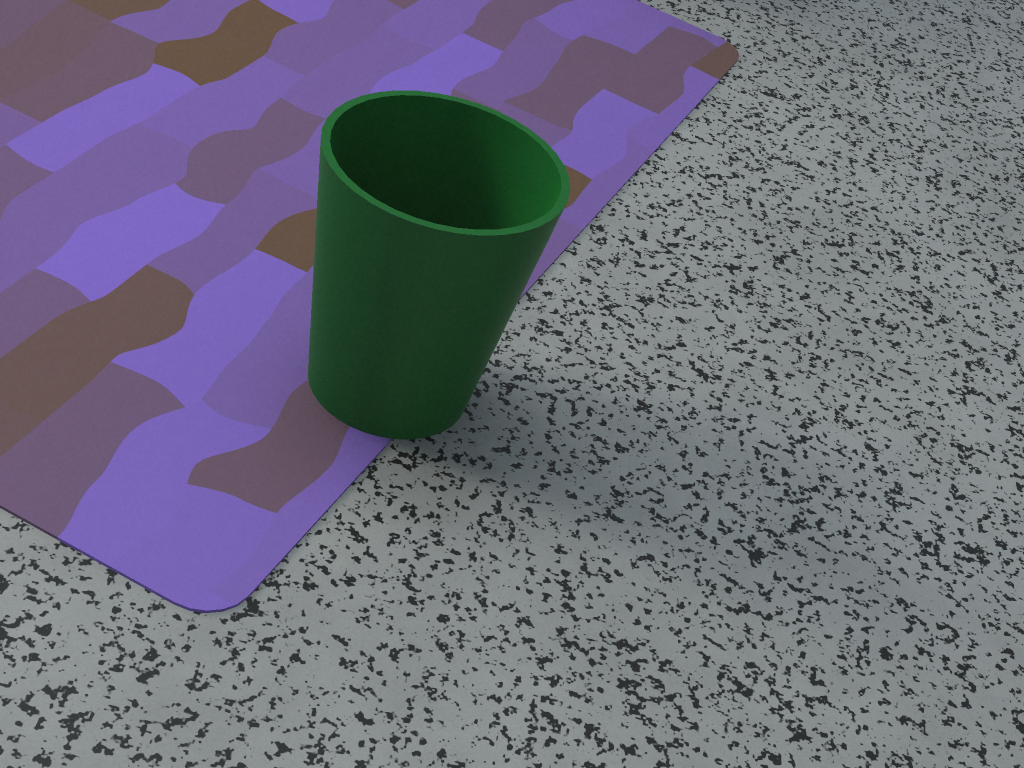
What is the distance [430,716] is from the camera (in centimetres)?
49.0

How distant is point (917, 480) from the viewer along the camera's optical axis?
2.080 ft

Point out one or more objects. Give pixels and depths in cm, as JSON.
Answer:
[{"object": "cup", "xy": [411, 275], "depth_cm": 52.2}]

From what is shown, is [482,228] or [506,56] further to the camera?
[506,56]

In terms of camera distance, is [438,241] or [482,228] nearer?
[438,241]

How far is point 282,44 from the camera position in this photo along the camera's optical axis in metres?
0.764

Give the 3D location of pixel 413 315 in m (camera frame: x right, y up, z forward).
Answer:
(-0.031, 0.022, 0.534)

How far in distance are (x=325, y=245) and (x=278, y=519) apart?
88 millimetres

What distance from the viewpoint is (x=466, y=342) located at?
549 mm

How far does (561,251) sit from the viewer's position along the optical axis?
2.267 ft

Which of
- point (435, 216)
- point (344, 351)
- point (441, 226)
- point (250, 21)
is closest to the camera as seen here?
point (441, 226)

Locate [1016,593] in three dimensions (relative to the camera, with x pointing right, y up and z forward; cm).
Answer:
(17.9, -7.4, 59.8)

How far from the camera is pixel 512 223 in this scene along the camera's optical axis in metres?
0.576

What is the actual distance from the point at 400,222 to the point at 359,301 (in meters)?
0.039

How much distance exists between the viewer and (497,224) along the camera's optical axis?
582 mm

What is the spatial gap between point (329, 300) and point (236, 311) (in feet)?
0.235

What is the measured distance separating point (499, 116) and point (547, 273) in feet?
0.394

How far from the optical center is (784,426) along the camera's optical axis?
639mm
